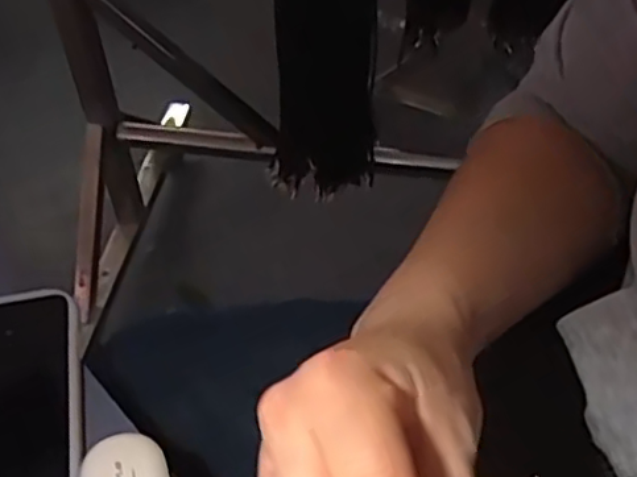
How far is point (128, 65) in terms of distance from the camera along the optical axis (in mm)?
1661

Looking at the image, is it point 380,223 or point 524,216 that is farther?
point 380,223

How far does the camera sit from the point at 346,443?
0.649 ft

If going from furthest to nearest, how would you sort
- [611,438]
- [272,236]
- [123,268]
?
[272,236] > [123,268] > [611,438]

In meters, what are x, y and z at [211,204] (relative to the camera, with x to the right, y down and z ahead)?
(-0.191, -0.060, 1.380)

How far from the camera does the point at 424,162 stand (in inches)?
41.89

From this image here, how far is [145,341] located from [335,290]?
901 mm

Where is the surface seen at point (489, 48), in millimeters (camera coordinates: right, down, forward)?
(281, -313, 1302)

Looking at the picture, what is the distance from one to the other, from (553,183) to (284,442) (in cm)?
17.0

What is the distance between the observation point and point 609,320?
0.344 m

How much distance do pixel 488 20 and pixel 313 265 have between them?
518 mm

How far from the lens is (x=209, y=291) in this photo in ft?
4.523

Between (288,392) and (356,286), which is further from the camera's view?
(356,286)

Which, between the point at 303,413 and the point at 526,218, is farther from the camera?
the point at 526,218

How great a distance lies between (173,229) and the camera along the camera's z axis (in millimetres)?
1340

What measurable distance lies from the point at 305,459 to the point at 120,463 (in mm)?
209

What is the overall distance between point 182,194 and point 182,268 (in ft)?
0.430

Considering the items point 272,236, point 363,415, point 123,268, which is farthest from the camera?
point 272,236

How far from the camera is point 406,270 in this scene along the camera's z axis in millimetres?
311

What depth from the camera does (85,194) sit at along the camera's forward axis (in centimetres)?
114.4

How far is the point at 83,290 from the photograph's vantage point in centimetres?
114.8

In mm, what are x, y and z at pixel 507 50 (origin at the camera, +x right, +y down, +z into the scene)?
(299, -297, 1258)

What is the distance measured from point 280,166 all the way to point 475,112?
53.0 centimetres
